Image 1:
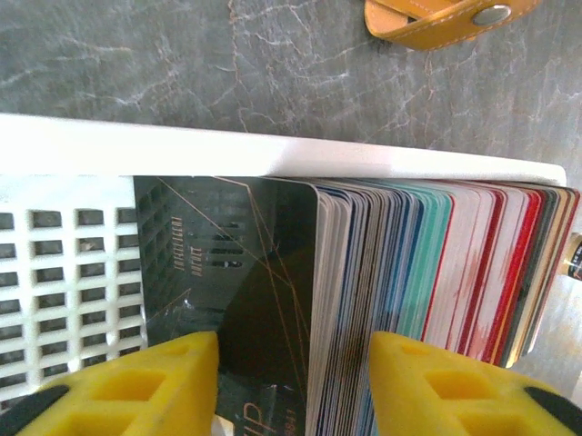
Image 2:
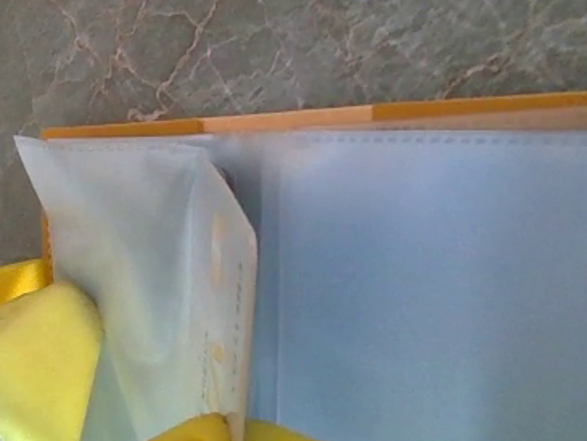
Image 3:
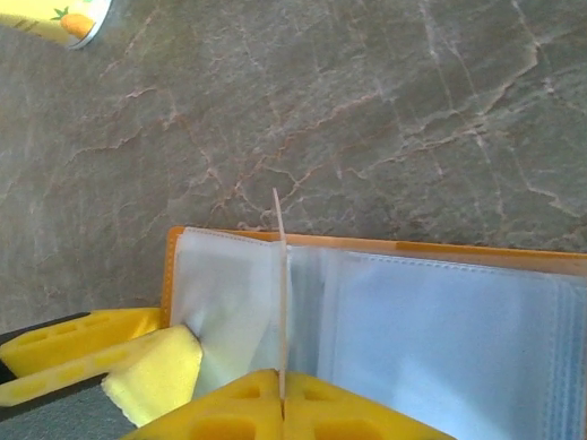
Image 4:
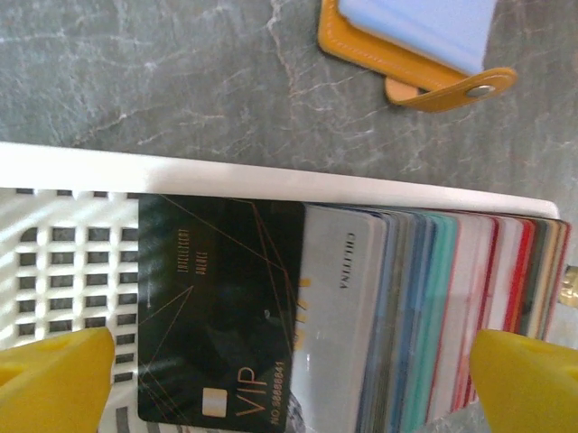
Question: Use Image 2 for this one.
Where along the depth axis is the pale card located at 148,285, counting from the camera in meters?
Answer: Approx. 0.134 m.

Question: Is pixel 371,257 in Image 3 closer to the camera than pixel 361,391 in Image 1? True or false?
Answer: False.

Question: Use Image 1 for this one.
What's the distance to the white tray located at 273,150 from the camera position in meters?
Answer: Approx. 0.073 m.

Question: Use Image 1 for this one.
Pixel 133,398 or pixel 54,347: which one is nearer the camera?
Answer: Pixel 133,398.

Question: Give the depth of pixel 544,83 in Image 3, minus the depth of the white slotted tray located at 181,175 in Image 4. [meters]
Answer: 0.021 m.

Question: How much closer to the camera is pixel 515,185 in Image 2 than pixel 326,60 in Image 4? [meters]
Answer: 0.059 m.

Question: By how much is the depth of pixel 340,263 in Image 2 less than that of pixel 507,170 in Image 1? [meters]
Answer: 0.024 m.

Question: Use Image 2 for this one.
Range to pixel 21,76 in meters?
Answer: Approx. 0.174 m.

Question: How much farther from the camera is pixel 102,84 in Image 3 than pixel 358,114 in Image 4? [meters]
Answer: 0.072 m.

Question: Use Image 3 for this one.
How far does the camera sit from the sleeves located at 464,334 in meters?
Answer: Approx. 0.108 m.

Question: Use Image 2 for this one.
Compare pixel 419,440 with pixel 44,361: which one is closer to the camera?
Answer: Pixel 419,440.

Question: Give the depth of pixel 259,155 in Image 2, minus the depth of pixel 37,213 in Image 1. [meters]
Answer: 0.031 m.

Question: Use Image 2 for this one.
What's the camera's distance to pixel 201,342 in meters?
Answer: Approx. 0.123 m.

